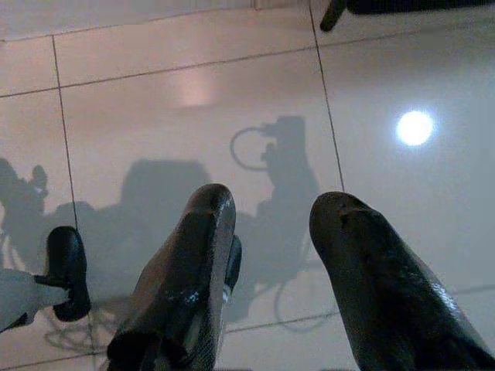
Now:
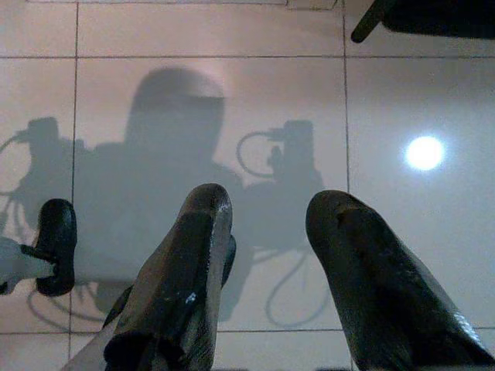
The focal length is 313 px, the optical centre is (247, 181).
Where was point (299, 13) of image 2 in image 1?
[267, 12]
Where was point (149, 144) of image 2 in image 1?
[142, 160]
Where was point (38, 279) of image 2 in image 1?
[54, 306]
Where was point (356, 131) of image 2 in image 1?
[339, 117]
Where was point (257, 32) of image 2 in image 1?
[230, 37]
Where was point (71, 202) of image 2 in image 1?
[75, 227]
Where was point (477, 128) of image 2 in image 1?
[456, 96]
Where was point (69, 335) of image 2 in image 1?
[94, 357]
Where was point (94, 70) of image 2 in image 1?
[78, 97]
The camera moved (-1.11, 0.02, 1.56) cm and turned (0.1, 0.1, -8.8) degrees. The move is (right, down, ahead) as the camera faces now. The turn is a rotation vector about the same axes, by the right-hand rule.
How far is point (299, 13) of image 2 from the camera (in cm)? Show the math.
In image 1: (267, 12)
Lens distortion: small
Without the rotation = (267, 12) rotated by (-0.1, -0.1, 8.8) degrees = (292, 18)
Shift in x = 292 - 299 = -7 px, too small to triangulate
Estimated depth ~ 61.2 cm
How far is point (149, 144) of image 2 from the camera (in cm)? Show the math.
In image 1: (142, 160)
Lens distortion: small
Without the rotation = (142, 160) rotated by (-0.1, -0.1, 8.8) degrees = (146, 145)
Shift in x = 146 - 149 = -3 px, too small to triangulate
Estimated depth ~ 61.2 cm
